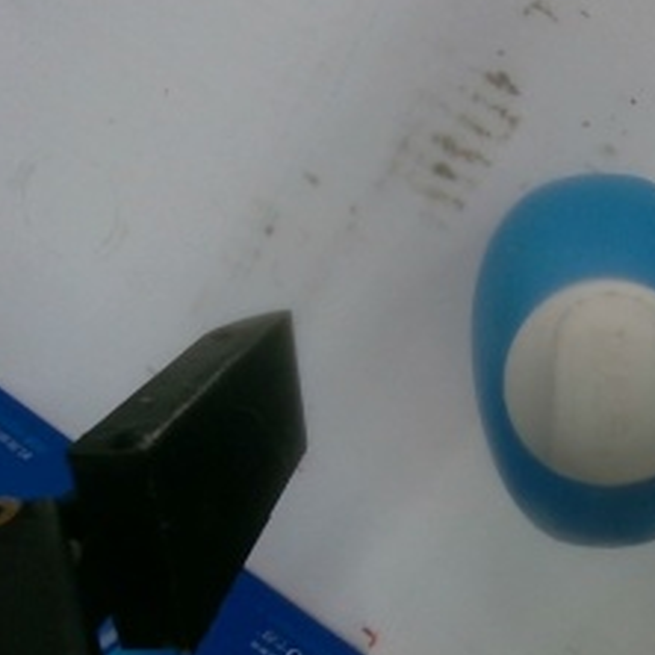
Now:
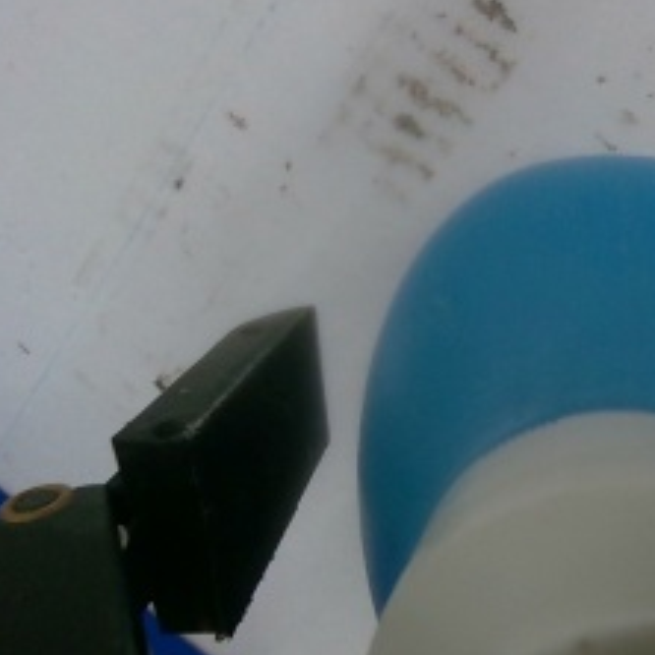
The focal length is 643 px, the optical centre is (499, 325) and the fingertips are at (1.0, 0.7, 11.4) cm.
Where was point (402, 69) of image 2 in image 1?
[435, 129]
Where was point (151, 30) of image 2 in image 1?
[244, 118]
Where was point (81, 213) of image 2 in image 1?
[193, 260]
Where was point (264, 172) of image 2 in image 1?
[334, 216]
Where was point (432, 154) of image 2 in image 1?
[462, 190]
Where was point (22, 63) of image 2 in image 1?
[147, 151]
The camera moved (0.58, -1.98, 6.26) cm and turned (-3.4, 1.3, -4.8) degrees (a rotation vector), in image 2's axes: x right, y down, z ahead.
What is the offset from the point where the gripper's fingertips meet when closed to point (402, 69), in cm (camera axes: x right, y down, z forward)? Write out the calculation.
In image 1: (435, 129)
Lens distortion: small
With the camera's turn undone = (435, 129) rotated by (3.4, -1.3, 4.8) degrees = (437, 81)
Shift in x = 437 − 402 = 35 px
Pixels from centre = 437 − 499 = -62 px
Depth = (focal length × move right − pixels from centre × move ahead) / shift = (643 × 0.58 − (-62) × 6.26) / 35 = (372.94 − (-388.12)) / 35 = 761.06 / 35 = 21.7 cm
Right of the camera = (x − centre x) × depth / focal length = (402 − 499) × 21.7 / 643 = -3.3 cm
Down from the camera = (y − centre y) × depth / focal length = (69 − 325) × 21.7 / 643 = -8.6 cm
Offset = (right, down, depth) − fingertips = (-3.3, -8.6, 21.7) − (1.0, 0.7, 11.4) = (-4.3, -9.3, 10.3) cm
Between the fingers? no
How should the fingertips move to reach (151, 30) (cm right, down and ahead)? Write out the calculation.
In image 1: (244, 118)
Lens distortion: small
With the camera's turn undone = (244, 118) rotated by (3.4, -1.3, 4.8) degrees = (242, 51)
Shift in x = 242 − 151 = 91 px
Pixels from centre = 242 − 499 = -257 px
Depth = (focal length × move right − pixels from centre × move ahead) / shift = (643 × 0.58 − (-257) × 6.26) / 91 = (372.94 − (-1608.82)) / 91 = 1981.76 / 91 = 21.8 cm
Right of the camera = (x − centre x) × depth / focal length = (151 − 499) × 21.8 / 643 = -11.8 cm
Down from the camera = (y − centre y) × depth / focal length = (30 − 325) × 21.8 / 643 = -10.0 cm
Offset = (right, down, depth) − fingertips = (-11.8, -10.0, 21.8) − (1.0, 0.7, 11.4) = (-12.8, -10.7, 10.4) cm
Between the fingers? no
